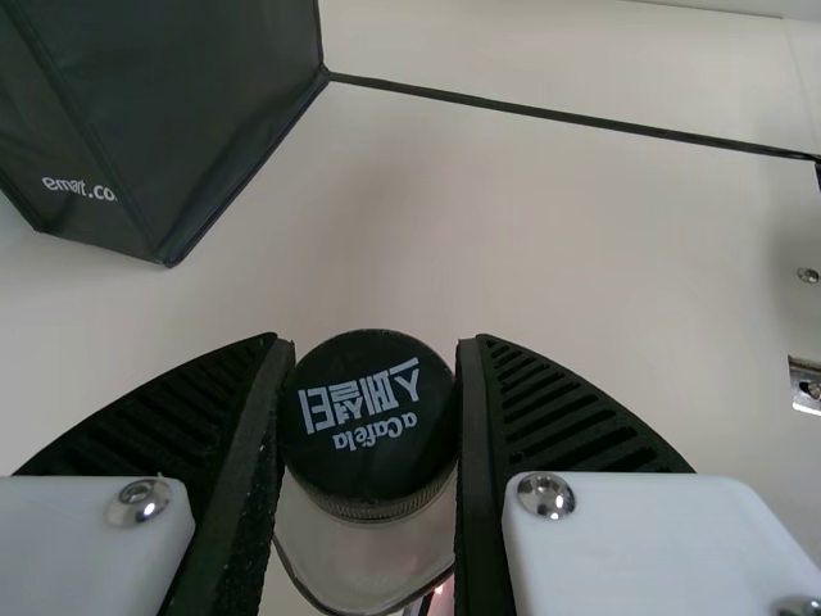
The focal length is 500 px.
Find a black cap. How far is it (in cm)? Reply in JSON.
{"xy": [368, 420], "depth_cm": 10.3}
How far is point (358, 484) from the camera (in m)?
0.099
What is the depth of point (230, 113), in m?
0.392
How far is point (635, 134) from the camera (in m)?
0.469
